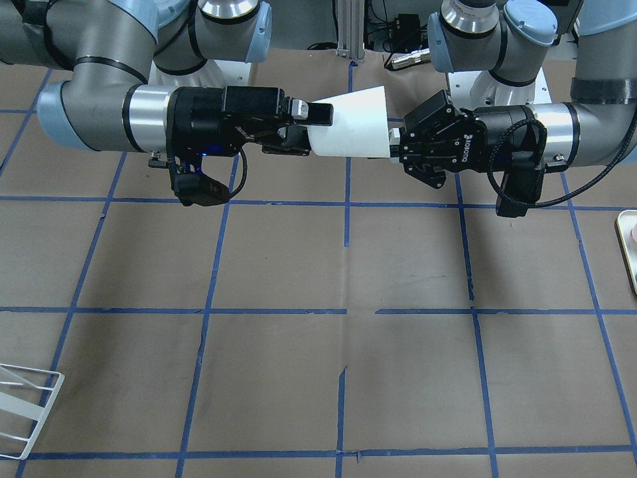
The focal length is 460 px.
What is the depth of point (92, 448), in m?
0.72
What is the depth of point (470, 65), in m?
0.96
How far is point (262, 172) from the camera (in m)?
1.00
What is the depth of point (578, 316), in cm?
86.7
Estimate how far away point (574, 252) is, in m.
0.94
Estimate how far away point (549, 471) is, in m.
0.74
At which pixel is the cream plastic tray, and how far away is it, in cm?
(634, 253), 93.6 cm
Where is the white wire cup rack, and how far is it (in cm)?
(47, 397), 74.6 cm
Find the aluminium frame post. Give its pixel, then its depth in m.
(350, 13), 1.092 m
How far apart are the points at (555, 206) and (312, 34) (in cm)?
175.7
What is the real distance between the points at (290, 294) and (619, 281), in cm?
63.9
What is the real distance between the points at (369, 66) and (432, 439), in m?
0.88
